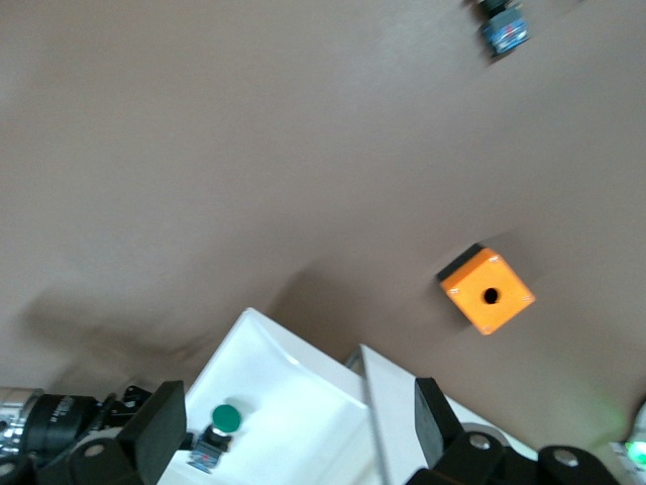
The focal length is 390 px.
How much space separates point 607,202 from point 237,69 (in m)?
0.49

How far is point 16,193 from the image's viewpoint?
506mm

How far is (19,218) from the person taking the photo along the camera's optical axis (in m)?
0.51

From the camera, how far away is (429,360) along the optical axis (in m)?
0.55

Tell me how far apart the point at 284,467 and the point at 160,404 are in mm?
457

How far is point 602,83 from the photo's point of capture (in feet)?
1.51

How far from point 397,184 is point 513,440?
1.376ft

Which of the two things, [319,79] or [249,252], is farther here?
[249,252]

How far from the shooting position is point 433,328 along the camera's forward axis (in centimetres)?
54.2

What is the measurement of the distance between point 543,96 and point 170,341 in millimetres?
583

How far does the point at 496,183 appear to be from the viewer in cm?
49.2

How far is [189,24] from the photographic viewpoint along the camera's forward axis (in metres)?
0.45

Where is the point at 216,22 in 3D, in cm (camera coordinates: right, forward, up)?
(-12.7, 45.2, 25.8)

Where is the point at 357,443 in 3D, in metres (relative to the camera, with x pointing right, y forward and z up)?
(0.034, 0.408, -0.209)

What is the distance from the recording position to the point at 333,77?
464mm

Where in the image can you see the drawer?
(292, 405)

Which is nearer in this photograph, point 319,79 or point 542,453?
point 542,453
